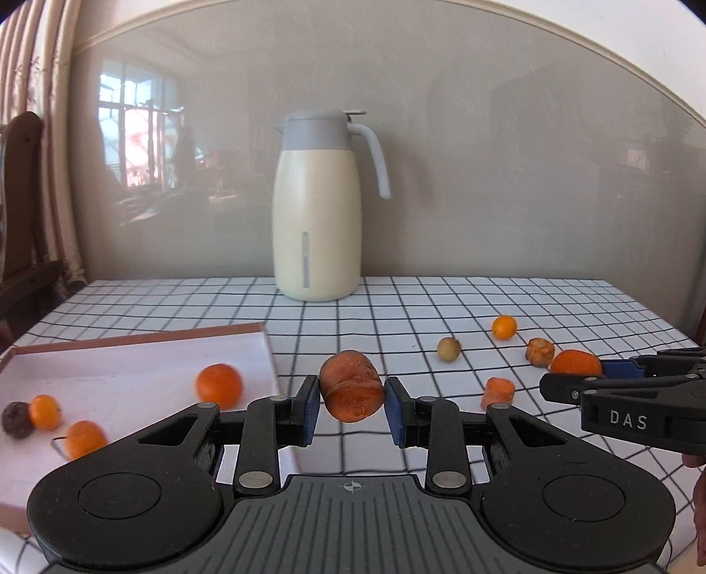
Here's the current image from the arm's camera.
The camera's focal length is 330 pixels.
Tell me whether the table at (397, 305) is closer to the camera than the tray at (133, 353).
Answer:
No
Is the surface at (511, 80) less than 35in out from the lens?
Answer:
Yes
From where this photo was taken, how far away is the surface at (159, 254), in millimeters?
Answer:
571mm
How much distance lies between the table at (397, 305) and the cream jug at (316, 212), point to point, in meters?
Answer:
0.174m
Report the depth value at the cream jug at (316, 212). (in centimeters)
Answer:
42.3cm
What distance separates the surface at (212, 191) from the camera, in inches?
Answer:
21.0in
